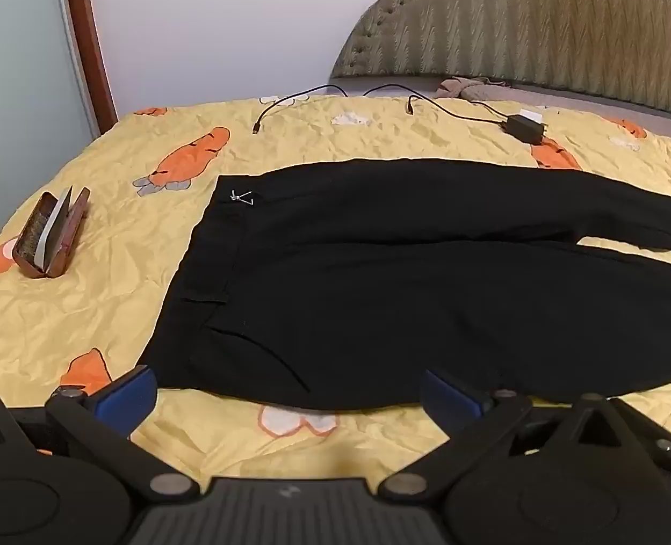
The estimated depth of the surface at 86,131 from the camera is 106.0 cm.
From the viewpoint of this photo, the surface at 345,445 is 23.2 cm away.
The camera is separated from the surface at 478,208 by 41.3 cm.
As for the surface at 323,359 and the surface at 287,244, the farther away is the surface at 287,244.
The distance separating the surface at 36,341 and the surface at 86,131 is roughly 107.5 cm.
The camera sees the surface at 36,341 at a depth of 28.6 cm.
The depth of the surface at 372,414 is 25.4 cm.
